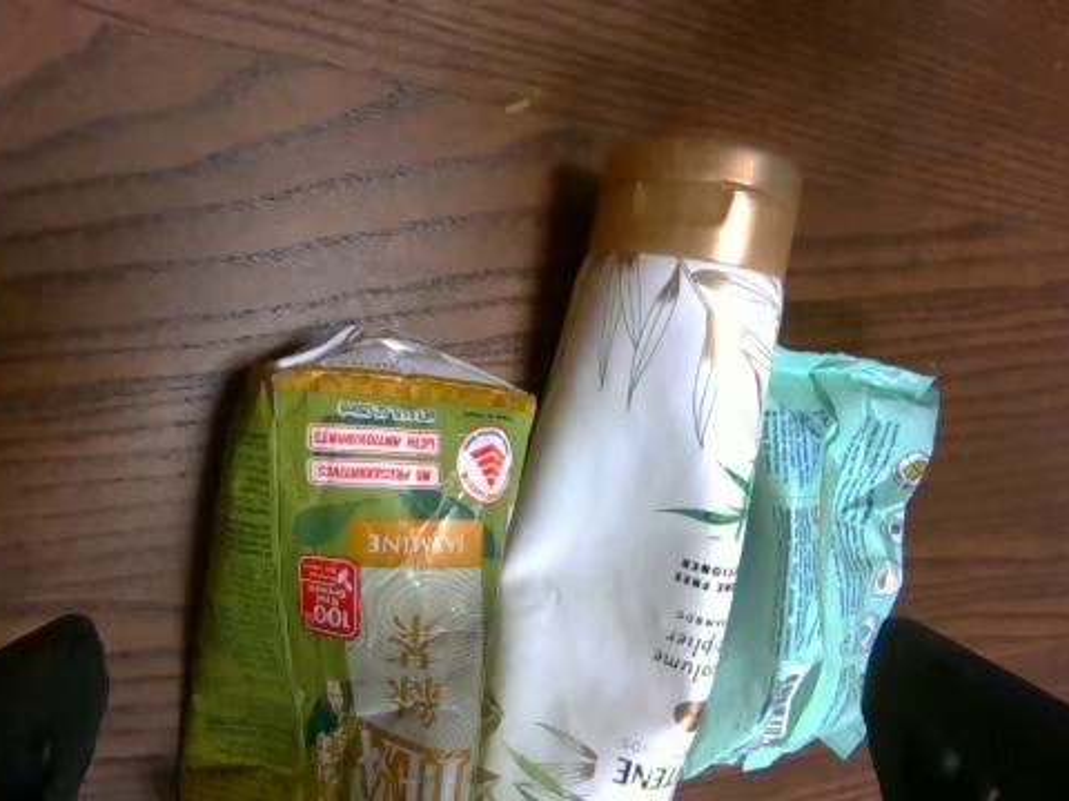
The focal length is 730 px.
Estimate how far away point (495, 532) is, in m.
0.14
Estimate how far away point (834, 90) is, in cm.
24.1
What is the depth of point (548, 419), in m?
0.17
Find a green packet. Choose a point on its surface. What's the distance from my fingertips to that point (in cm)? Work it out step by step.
Where the fingertips would meet: at (466, 658), depth ≈ 9.5 cm
Green packet: at (854, 408), depth ≈ 20.5 cm
Forward = object depth - fingertip depth = 20.5 - 9.5 = 11.0 cm
Right of the fingertips ≈ 10.9 cm
Down from the fingertips ≈ -3.2 cm
Straight-line distance = √(forward² + right² + down²) = √(11.0² + 10.9² + (-3.2)²) = 15.8 cm
